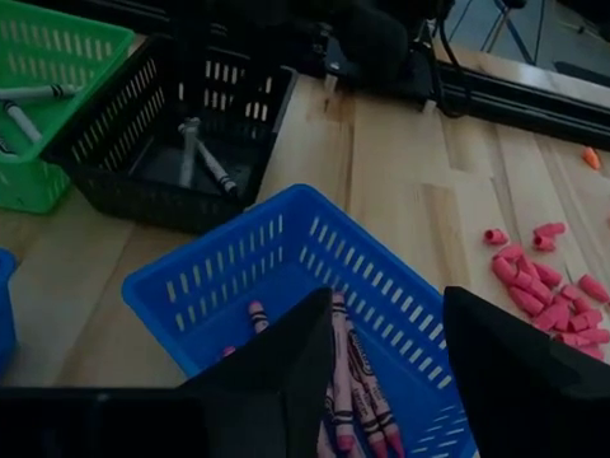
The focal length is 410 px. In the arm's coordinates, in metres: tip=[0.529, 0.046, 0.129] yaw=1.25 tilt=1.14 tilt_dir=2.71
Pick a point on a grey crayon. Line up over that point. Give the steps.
Grey crayon: at (55, 90)
Going straight down, the gripper lands at: (305, 451)
Gap right in the image ≈ -0.213 m
Gap up in the image ≈ 0.224 m
Image right, in the arm's axes = (cos(yaw), sin(yaw)) = (cos(1.25), sin(1.25)) = (0.315, 0.949)
Image up, in the arm's axes = (-sin(yaw), cos(yaw)) = (-0.949, 0.315)
Move = gap right * image right + gap up * image up = -0.213 * (0.315, 0.949) + 0.224 * (-0.949, 0.315) = (-0.280, -0.132) m
Target = tip + move = (0.529, 0.046) + (-0.280, -0.132) = (0.249, -0.086) m
Length of the move = sqrt((-0.280)^2 + (-0.132)^2) = 0.310 m
Already lined up (within 0.02 m)? 0.310 >= 0.02, so no
